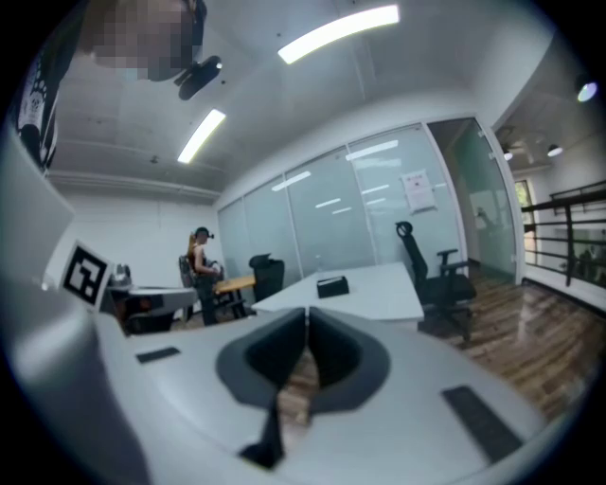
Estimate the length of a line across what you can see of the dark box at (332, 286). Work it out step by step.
True span: about 18.9 cm
Endpoints: (317, 289), (347, 284)
Apparent span = sqrt((347 - 317)^2 + (289 - 284)^2) = 30 px
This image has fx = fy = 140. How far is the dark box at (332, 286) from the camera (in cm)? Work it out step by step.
Depth = focal length * true span / apparent span = 140 * 18.9 / 30 = 88.2 cm
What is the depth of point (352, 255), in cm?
178.3
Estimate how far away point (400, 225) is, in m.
1.281
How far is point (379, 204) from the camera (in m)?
1.604
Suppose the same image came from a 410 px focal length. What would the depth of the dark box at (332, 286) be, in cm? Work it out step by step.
Depth = focal length * true span / apparent span = 410 * 18.9 / 30 = 258.3 cm
